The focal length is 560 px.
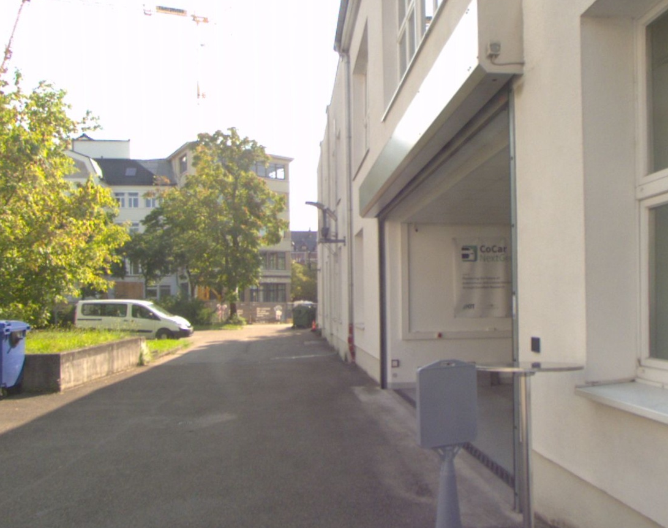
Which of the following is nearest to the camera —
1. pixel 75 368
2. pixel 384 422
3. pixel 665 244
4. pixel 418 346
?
pixel 665 244

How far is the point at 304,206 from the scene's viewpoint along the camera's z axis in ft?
50.1

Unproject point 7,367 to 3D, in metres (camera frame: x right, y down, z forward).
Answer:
(-5.42, 1.76, 9.42)

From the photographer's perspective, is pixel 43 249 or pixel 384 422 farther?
pixel 43 249

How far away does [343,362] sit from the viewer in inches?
630

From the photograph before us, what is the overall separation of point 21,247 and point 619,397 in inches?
541

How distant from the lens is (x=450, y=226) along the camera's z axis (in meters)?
9.99

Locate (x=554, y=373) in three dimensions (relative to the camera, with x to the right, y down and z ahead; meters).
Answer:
(1.40, 0.69, 3.42)

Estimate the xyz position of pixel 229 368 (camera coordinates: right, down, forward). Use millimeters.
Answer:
(-2845, 2921, 15406)

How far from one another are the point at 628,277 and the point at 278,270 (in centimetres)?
7061

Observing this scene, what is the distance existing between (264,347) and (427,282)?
40.7 feet

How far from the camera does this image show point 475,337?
10.2 meters

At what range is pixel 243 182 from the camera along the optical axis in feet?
139

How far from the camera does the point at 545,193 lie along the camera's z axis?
11.7ft

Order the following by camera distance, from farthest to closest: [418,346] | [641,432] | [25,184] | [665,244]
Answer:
1. [25,184]
2. [418,346]
3. [665,244]
4. [641,432]

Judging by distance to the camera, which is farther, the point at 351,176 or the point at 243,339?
the point at 243,339

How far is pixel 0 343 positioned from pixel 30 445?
113 inches

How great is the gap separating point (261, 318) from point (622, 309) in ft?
160

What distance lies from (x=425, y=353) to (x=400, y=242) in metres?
2.10

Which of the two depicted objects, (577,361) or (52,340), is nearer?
(577,361)

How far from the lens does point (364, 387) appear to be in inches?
431

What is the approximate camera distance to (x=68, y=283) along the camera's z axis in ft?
50.5

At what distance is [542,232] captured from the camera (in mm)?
3571
